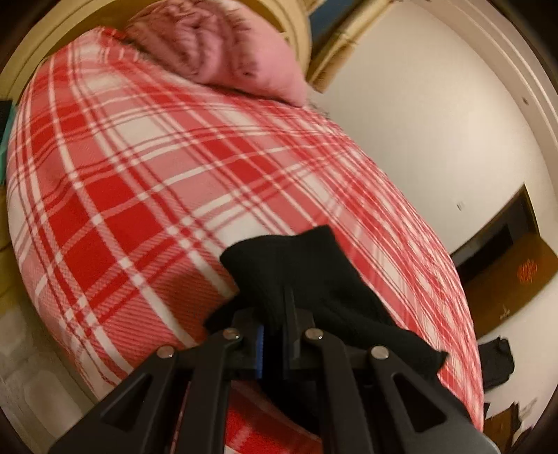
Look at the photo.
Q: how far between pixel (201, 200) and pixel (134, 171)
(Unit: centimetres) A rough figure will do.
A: ~7 cm
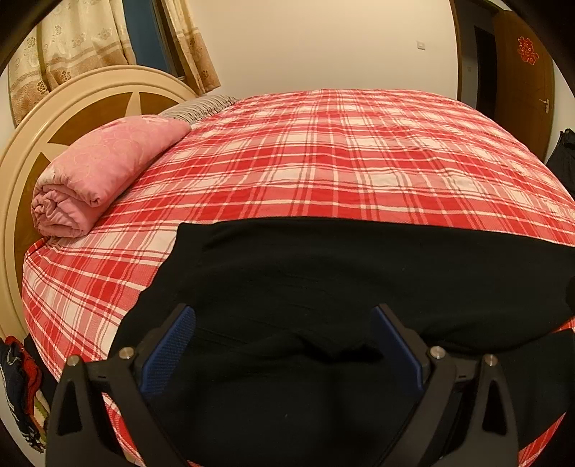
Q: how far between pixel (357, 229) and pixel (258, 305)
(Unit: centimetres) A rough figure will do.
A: ~14 cm
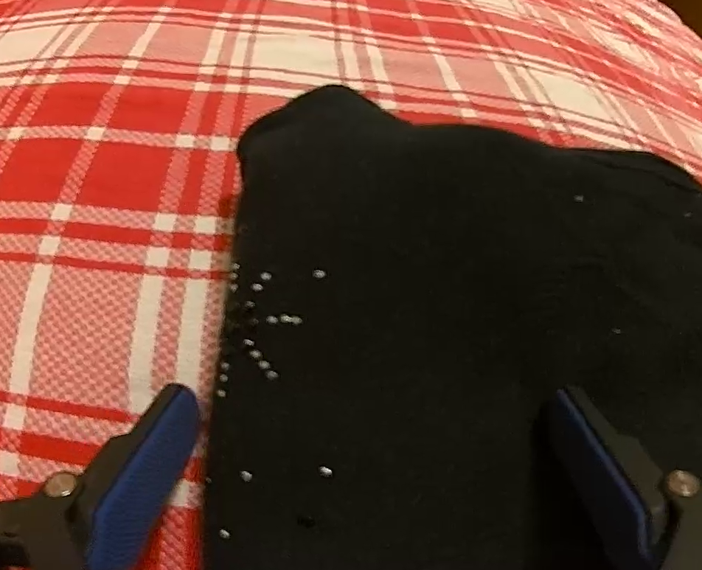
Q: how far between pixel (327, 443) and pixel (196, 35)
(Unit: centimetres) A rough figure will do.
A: ~22 cm
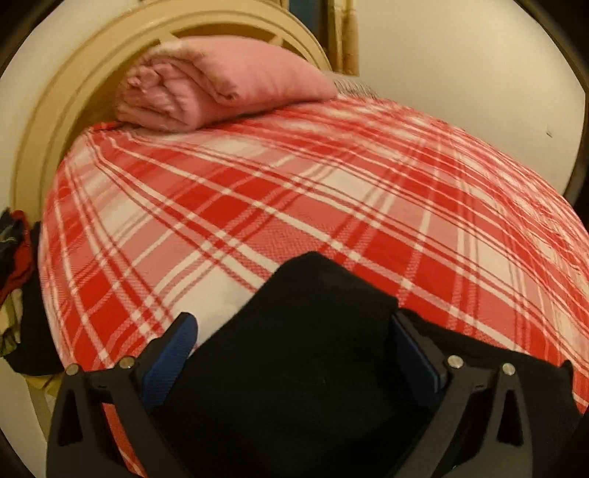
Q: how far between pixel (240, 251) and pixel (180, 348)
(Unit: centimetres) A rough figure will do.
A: ~8 cm
